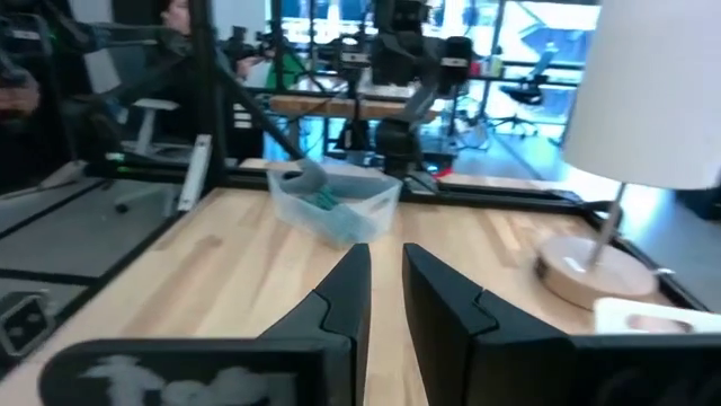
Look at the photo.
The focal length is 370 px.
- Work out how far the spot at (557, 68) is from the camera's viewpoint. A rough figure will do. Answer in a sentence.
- The depth of the spot at (557, 68) is 4.3 meters.
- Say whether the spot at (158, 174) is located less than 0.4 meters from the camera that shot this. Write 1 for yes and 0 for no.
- 0
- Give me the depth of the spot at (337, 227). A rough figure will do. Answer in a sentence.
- Along the camera's viewing axis, the spot at (337, 227) is 0.5 meters out.
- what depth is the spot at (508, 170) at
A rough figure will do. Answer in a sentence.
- In camera coordinates, the spot at (508, 170) has a depth of 3.3 meters.
